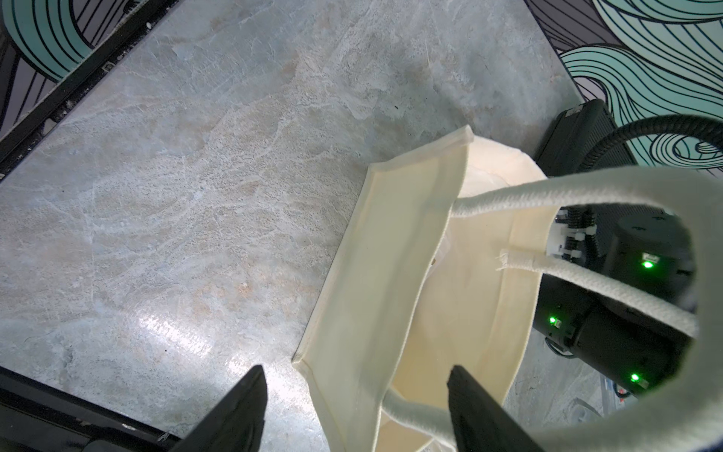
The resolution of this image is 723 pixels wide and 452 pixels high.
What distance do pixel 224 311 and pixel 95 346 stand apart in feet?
0.348

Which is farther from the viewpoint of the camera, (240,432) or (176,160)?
(176,160)

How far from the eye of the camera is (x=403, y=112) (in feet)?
1.105

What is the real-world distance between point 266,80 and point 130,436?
1.147 ft

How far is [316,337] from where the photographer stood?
0.925ft

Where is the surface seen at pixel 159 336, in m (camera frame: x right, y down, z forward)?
(-0.190, 0.096, 0.244)

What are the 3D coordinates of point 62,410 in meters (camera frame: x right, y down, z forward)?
(-0.251, 0.143, 0.214)

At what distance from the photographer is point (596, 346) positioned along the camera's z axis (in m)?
0.206

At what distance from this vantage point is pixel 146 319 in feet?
0.787

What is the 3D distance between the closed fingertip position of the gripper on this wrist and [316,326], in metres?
0.208

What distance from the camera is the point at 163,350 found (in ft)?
0.804

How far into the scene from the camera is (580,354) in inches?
8.60

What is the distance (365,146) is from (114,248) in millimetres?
273

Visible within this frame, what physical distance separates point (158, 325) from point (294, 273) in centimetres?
13.4

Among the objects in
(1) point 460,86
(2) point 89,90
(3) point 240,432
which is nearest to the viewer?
(3) point 240,432

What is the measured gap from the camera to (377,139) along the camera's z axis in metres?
0.324

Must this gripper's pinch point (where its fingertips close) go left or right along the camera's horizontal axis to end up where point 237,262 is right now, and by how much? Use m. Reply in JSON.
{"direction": "left", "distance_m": 0.126}

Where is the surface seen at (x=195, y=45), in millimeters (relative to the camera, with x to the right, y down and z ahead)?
(-162, -175, 254)

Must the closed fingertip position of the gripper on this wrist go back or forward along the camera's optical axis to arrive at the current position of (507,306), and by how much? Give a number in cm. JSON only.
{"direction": "forward", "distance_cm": 12.4}

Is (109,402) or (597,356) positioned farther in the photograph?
(109,402)

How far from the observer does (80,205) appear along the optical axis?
22.3 cm

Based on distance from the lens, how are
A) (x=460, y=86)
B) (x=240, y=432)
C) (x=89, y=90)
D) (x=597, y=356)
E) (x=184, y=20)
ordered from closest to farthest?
(x=240, y=432) < (x=597, y=356) < (x=89, y=90) < (x=184, y=20) < (x=460, y=86)

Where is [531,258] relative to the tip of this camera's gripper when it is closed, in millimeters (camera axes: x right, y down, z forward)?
(147, -29, 117)

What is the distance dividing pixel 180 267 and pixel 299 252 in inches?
4.57

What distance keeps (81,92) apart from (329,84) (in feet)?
0.756

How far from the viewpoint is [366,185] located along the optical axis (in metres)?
0.306

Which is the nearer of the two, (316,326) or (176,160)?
(176,160)
